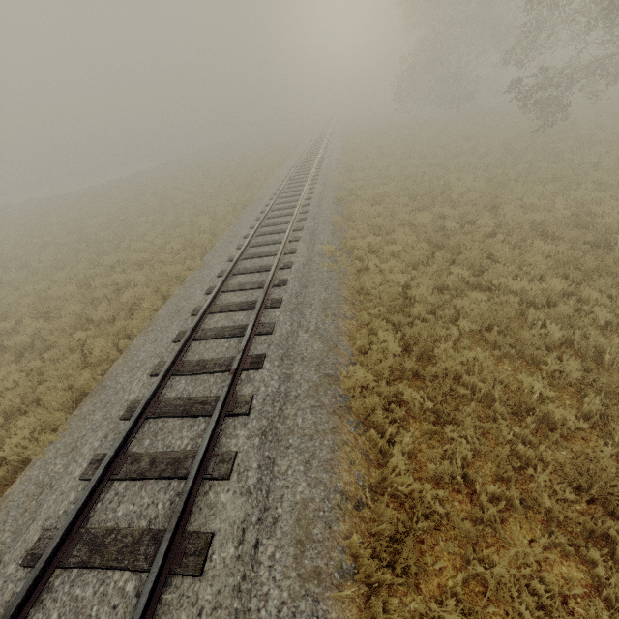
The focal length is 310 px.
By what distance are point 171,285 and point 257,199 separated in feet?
31.1

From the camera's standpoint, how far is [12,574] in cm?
392

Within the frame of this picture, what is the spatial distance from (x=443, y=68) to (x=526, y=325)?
32.3 m

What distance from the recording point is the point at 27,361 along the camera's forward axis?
889 centimetres

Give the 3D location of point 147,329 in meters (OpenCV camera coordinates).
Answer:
(-4.49, 0.55, 8.59)

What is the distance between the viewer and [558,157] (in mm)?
15477

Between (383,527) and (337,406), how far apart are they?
1.86 metres

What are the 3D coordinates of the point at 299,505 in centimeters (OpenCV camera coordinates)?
(-14, 261, 413)

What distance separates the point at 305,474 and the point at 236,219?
44.9 ft

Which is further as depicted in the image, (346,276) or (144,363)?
(346,276)

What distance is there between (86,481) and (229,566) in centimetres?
283

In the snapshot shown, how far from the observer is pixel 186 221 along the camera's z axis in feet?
60.2

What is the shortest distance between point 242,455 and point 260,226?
1050 cm

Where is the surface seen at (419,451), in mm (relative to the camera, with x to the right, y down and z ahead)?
(1772, 2287, 4996)

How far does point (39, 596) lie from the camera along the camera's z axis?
3668 millimetres

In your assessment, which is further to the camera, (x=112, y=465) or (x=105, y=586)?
(x=112, y=465)

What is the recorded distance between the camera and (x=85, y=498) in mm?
4340

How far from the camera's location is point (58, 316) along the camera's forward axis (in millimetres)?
10859

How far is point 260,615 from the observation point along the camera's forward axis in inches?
130

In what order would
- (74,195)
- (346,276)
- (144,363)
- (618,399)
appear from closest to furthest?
(618,399) → (144,363) → (346,276) → (74,195)

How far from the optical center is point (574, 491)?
4.18 m

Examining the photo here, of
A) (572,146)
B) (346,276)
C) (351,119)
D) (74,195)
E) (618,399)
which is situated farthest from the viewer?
(351,119)

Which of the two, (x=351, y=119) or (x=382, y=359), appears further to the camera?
(x=351, y=119)
